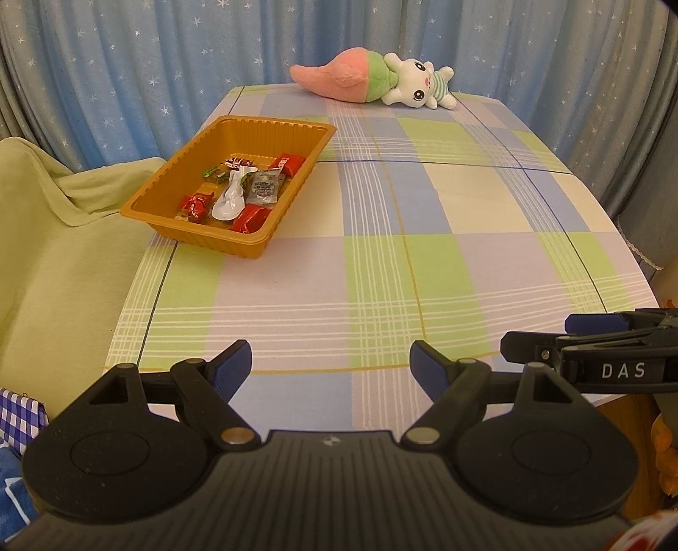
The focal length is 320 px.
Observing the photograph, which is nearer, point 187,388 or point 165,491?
point 165,491

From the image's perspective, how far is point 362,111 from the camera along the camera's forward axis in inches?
25.15

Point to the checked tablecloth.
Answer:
(424,204)

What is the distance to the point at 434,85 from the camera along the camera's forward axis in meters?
0.632

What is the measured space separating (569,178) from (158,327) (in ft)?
2.568

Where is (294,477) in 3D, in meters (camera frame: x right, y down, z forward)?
(-0.007, 0.038, 0.048)

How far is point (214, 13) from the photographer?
0.618 m

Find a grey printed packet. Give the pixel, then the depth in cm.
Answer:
(266, 189), 42.1 cm

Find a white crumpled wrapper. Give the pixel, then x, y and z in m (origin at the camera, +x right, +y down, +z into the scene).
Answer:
(231,199), at (-0.133, -0.092, 0.402)

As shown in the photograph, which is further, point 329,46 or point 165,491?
point 329,46

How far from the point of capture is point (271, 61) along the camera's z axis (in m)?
0.766

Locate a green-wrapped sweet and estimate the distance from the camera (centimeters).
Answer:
[215,173], 46.2 centimeters

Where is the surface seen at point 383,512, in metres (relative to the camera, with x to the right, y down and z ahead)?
(0.009, 0.040, 0.040)

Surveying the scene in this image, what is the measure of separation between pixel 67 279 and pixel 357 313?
3.150ft

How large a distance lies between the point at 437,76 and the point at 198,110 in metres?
0.732

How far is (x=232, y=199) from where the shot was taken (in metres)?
0.403

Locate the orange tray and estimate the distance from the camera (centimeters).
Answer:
(271, 127), 48.1 centimeters

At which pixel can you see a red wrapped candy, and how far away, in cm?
[196,206], 40.2 cm

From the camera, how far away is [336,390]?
0.910 feet

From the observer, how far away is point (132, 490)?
0.124ft

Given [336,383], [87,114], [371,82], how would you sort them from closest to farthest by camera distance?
[336,383], [371,82], [87,114]

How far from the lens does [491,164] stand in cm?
52.2

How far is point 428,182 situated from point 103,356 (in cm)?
81.2
